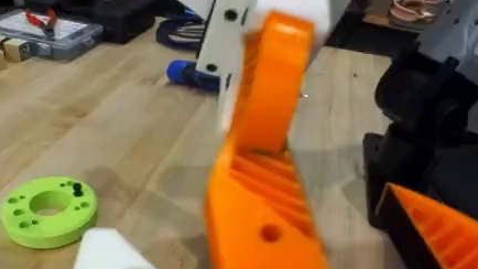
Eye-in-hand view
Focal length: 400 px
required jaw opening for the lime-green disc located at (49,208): 0.085m
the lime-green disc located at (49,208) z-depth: 0.404m
